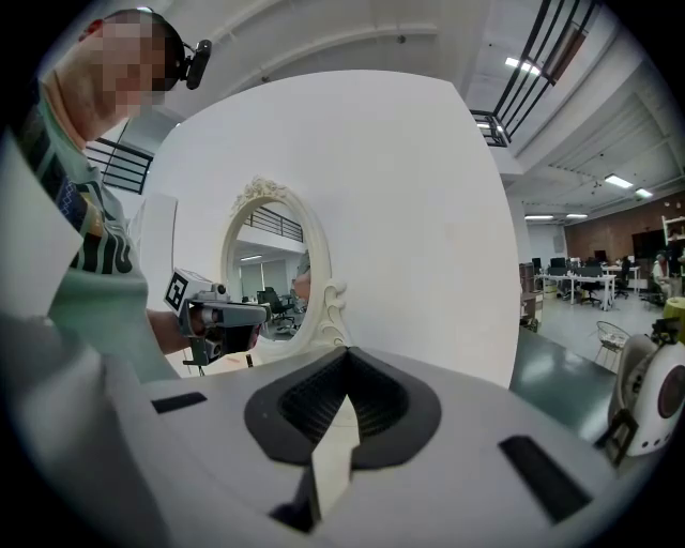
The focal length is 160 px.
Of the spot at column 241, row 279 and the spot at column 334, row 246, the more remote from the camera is the spot at column 241, row 279.
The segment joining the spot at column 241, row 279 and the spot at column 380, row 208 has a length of 25.5 inches.
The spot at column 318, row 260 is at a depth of 19.9 inches.
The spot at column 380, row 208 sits 18.8 inches from the camera.
